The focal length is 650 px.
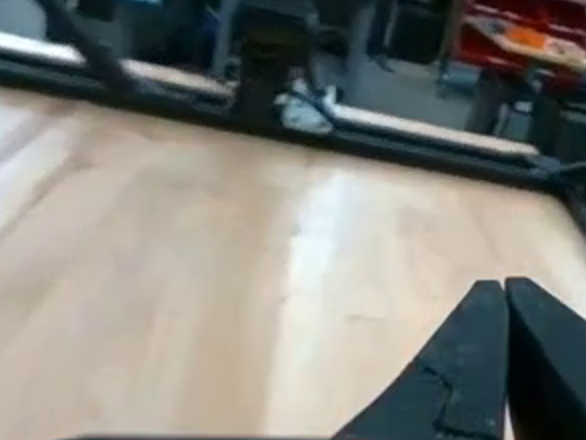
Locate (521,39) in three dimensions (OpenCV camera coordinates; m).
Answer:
(1.117, -0.894, 3.010)

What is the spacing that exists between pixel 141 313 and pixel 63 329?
43 millimetres

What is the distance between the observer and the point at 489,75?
3015mm

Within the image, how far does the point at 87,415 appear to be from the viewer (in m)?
0.35

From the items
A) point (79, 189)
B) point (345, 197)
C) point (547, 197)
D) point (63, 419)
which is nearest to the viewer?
point (63, 419)

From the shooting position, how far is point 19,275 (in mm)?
442

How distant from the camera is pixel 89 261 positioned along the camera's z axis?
469 mm

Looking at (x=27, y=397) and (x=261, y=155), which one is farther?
(x=261, y=155)

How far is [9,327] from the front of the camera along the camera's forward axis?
399mm

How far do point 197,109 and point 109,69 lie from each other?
0.09m

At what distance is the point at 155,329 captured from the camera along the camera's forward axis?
1.356 feet

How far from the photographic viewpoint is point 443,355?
0.07 metres

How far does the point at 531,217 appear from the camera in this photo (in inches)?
25.97

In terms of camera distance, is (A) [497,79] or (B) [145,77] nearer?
(B) [145,77]

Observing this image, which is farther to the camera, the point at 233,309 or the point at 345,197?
the point at 345,197

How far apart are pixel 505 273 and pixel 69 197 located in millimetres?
356

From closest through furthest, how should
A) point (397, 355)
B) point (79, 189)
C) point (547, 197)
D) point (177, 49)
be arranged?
point (397, 355)
point (79, 189)
point (547, 197)
point (177, 49)

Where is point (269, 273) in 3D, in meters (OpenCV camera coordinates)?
(-0.014, 0.038, 0.488)

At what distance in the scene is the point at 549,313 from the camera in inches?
3.31

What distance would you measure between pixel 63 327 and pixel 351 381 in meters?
0.17

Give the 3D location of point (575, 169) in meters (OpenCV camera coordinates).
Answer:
(0.334, -0.060, 0.721)

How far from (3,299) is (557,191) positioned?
57.0 cm

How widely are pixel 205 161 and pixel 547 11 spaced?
375.0 centimetres
